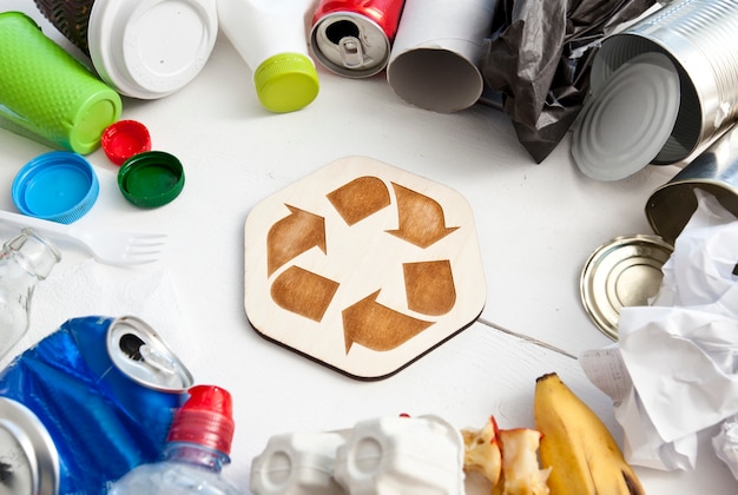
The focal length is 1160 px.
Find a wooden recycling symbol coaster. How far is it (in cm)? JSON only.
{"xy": [362, 268], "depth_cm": 72.3}
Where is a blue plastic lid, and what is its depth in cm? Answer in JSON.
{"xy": [55, 186], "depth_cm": 74.8}
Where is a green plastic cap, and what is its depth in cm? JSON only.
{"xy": [287, 83], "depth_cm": 77.8}
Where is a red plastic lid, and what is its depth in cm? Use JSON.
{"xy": [205, 418], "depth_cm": 56.8}
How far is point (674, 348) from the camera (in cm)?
64.7
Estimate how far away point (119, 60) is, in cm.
74.6
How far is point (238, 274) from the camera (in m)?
0.721
